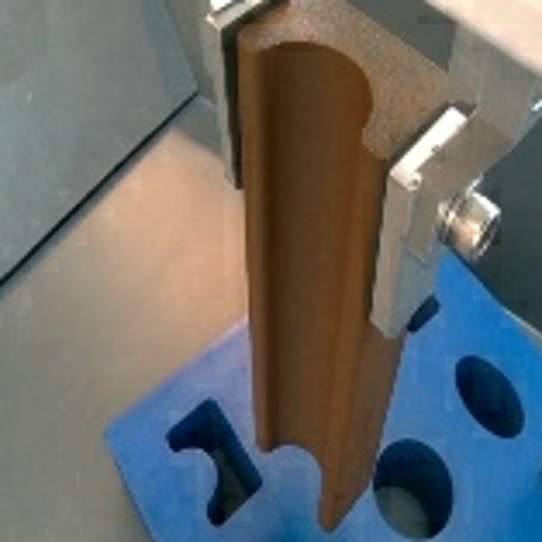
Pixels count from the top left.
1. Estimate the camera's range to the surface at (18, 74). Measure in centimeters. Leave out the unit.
42.2
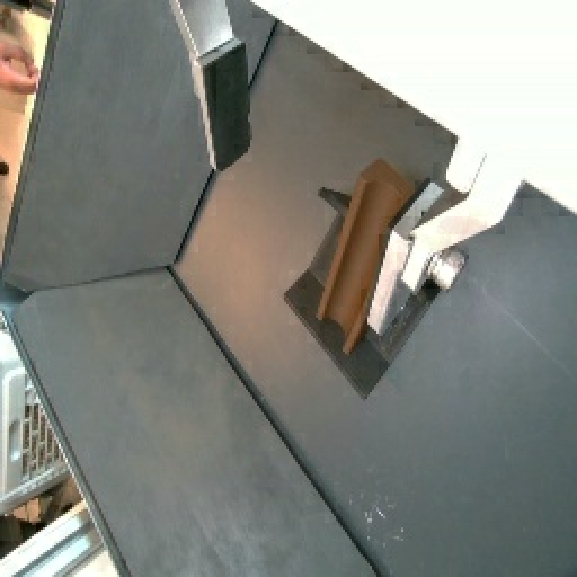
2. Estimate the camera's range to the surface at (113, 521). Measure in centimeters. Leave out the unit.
40.2
